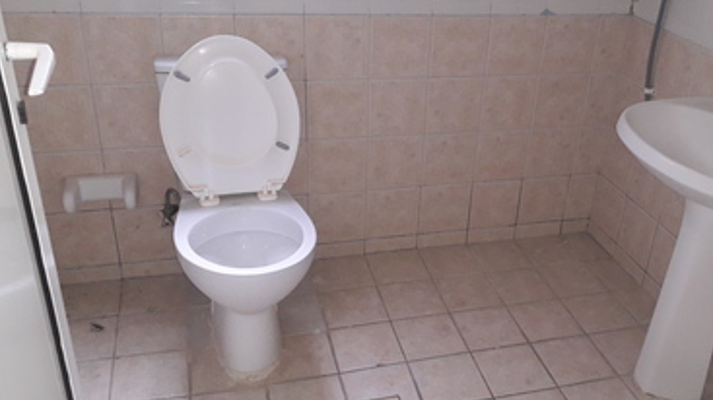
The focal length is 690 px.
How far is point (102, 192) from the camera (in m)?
2.042
